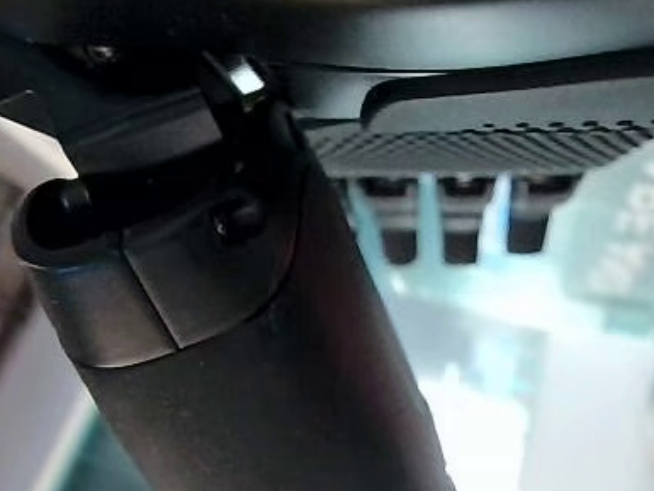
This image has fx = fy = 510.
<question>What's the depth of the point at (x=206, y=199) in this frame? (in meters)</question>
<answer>0.058 meters</answer>
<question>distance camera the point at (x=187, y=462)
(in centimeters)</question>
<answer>6.2 centimeters</answer>
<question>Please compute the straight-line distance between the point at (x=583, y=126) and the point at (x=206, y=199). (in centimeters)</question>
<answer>5.3 centimeters</answer>
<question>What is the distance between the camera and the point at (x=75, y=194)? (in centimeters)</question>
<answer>6.6 centimeters</answer>
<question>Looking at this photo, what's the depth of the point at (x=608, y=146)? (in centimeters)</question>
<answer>8.0 centimeters</answer>
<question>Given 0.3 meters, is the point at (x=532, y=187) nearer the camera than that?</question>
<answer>yes</answer>
